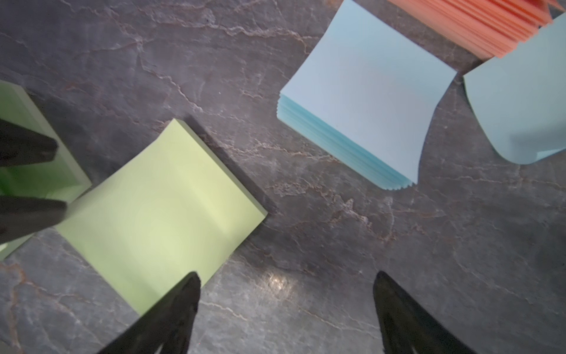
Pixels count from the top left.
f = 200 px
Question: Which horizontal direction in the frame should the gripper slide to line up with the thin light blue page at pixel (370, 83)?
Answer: right

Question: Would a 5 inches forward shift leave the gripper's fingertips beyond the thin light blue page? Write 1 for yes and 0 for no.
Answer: 1

